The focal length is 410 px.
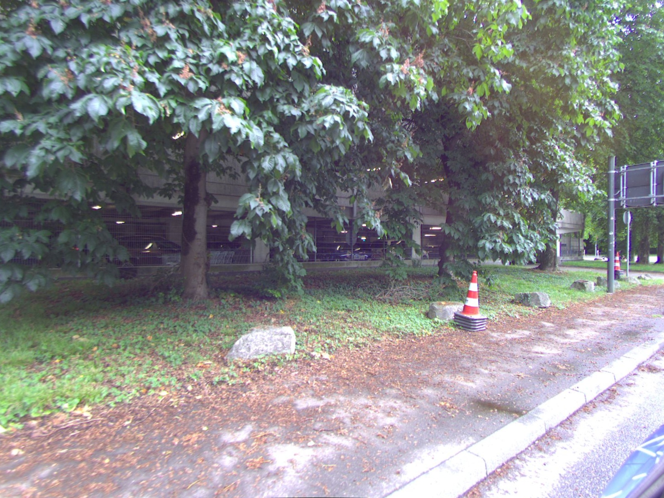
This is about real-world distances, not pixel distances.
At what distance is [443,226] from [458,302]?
5.26 ft

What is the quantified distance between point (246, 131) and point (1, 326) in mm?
4005

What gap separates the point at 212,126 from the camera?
3.01 metres

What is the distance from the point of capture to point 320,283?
1055 centimetres

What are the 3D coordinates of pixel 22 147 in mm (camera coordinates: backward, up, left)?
(-3304, 802, 2550)

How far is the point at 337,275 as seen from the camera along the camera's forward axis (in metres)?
12.6

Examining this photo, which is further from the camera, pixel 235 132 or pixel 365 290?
pixel 365 290

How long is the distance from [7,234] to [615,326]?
922cm

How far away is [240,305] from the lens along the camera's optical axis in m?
6.84

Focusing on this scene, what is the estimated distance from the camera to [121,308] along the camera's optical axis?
604 cm

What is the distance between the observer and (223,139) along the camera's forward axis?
10.6 ft

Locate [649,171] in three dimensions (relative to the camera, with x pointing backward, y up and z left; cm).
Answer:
(-1302, 230, -978)

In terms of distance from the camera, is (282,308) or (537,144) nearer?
(282,308)

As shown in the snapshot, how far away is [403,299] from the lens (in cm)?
890

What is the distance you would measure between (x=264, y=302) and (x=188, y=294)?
133 centimetres

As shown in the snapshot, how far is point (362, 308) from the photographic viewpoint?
7.75 metres

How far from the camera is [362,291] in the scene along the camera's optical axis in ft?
30.9

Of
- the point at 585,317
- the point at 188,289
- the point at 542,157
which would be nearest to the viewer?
the point at 188,289

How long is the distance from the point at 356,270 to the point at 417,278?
302cm

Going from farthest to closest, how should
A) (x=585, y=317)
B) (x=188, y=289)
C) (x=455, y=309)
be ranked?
(x=585, y=317) → (x=455, y=309) → (x=188, y=289)

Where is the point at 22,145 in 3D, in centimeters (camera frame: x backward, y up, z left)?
(-330, 81, 254)

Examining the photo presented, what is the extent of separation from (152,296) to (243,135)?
4679 millimetres

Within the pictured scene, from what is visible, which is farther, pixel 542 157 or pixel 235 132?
pixel 542 157
